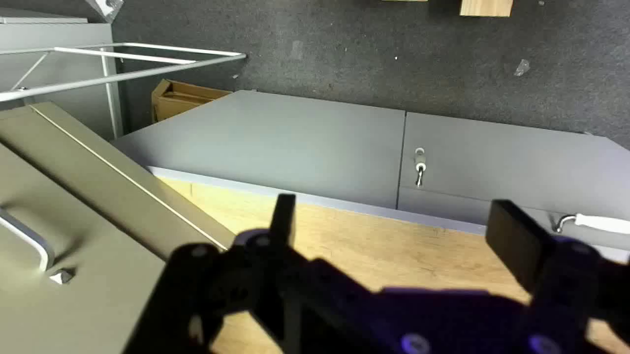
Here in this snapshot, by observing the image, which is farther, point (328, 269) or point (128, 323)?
point (128, 323)

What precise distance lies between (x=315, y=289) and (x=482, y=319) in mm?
41

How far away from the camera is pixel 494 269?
51.6 centimetres

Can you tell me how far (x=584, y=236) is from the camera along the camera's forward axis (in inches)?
21.08

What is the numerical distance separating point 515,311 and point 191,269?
8.8cm

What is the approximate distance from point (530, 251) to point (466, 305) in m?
0.05

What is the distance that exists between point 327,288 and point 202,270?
39 millimetres

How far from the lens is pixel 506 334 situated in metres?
0.08

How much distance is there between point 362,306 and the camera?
8.5 cm

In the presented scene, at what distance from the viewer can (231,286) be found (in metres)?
0.11

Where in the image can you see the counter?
(368,241)

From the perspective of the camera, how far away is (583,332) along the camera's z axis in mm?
76

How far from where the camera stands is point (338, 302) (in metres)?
0.09

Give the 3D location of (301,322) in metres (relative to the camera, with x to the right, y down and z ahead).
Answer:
(-0.004, 0.037, 0.092)

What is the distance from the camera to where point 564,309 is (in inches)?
3.26

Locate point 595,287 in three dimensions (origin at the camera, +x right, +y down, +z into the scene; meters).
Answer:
(0.070, 0.028, 0.091)
